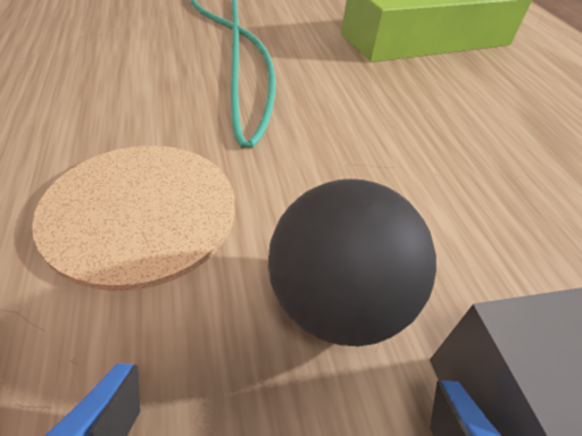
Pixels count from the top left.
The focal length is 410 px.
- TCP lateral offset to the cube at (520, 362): right 6.3 cm
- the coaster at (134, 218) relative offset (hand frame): left 6.8 cm / up 3.9 cm / forward 6.6 cm
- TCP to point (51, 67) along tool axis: 17.2 cm
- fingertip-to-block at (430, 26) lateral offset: right 10.0 cm
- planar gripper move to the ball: right 1.8 cm / up 4.2 cm
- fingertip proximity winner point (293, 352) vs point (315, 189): point (293, 352)
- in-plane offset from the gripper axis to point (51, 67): left 15.8 cm / up 11.4 cm
